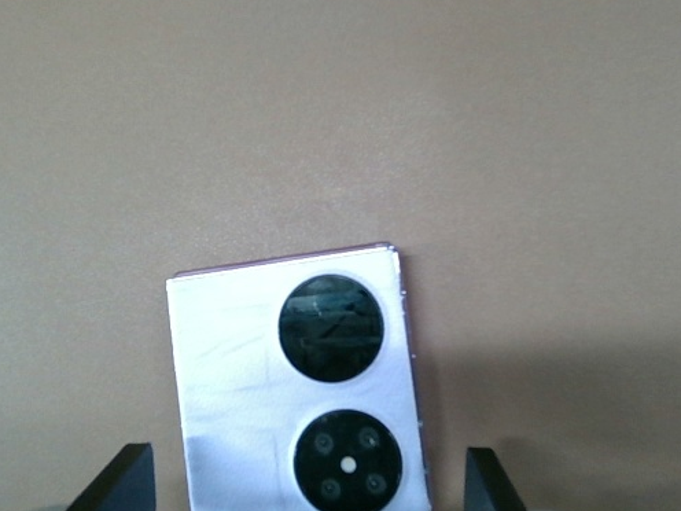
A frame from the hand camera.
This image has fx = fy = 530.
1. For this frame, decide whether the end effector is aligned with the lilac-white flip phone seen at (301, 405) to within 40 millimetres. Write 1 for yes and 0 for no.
1
